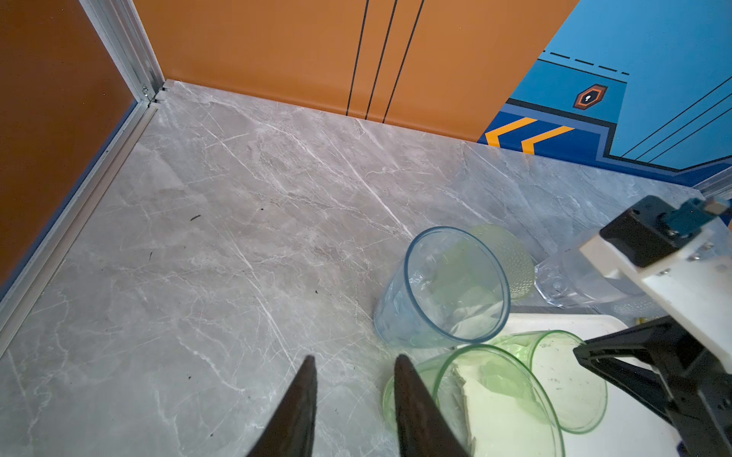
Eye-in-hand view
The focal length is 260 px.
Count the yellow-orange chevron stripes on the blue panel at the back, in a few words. Two chevron stripes
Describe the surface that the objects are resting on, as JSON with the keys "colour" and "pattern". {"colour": "grey", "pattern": "marbled with pale veins"}
Can you estimate how far the white tray near (x=554, y=321) is from the spot at (x=233, y=242) in inches? Return JSON. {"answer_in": 16.9}
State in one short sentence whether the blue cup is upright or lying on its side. The blue cup is upright.
How far back from the lens is the spot at (x=198, y=289) in inches? Return JSON. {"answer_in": 11.0}
